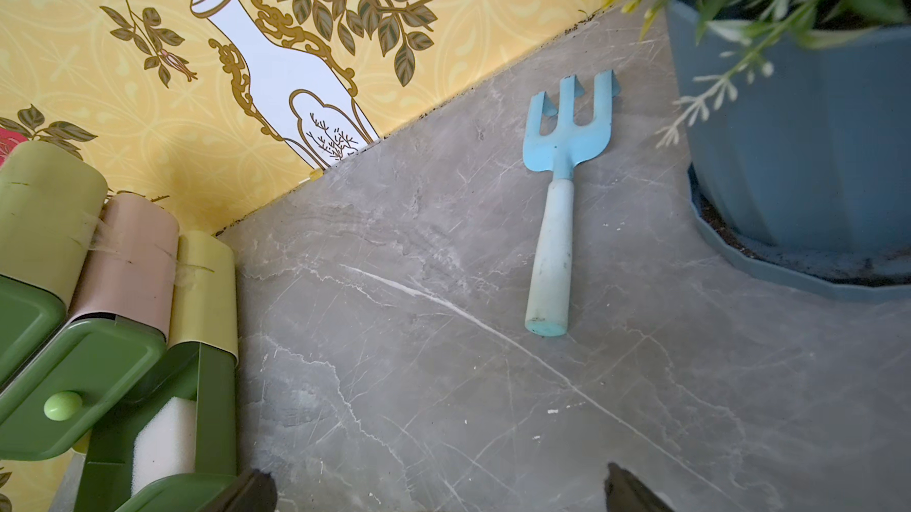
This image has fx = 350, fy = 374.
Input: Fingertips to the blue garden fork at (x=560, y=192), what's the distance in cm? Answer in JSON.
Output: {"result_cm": 20.9}
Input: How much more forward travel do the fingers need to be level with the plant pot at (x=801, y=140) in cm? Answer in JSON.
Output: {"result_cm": 6.6}
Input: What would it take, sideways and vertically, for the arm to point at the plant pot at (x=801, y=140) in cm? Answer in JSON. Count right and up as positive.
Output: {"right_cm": 12.7, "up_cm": 7.8}
